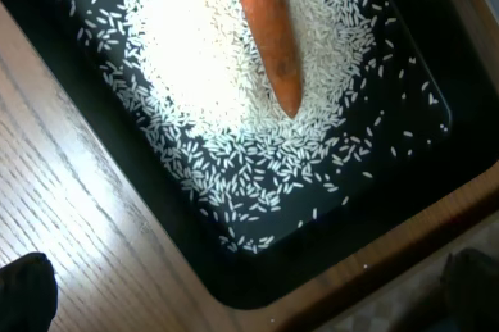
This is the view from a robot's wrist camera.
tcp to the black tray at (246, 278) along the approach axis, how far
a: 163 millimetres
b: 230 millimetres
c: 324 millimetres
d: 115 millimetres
d

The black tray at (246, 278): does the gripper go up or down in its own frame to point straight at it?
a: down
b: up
a

